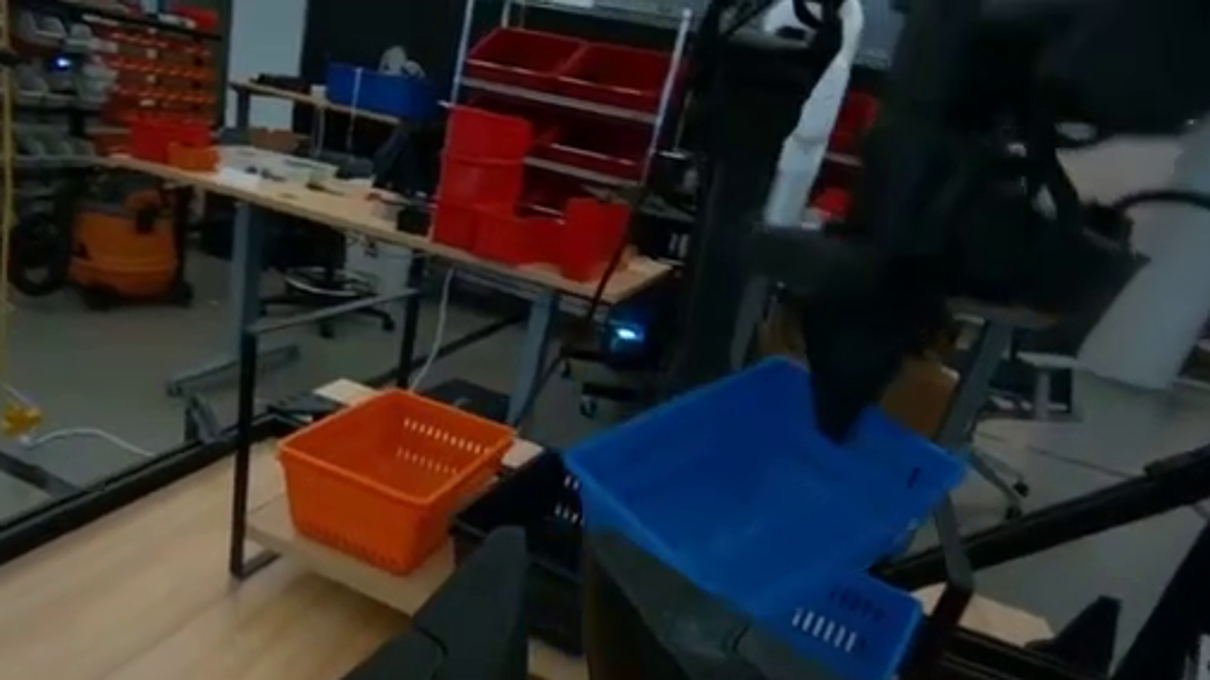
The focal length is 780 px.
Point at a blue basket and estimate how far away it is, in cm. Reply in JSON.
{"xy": [769, 509], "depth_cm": 41.9}
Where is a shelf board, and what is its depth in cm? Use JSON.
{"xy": [511, 91], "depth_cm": 348.6}
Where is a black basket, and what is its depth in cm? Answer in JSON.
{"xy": [531, 499], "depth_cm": 52.8}
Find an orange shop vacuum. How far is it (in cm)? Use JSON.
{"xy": [101, 242], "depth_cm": 340.0}
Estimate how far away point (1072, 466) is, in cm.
347.9
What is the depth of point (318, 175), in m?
2.877
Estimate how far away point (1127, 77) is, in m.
0.254
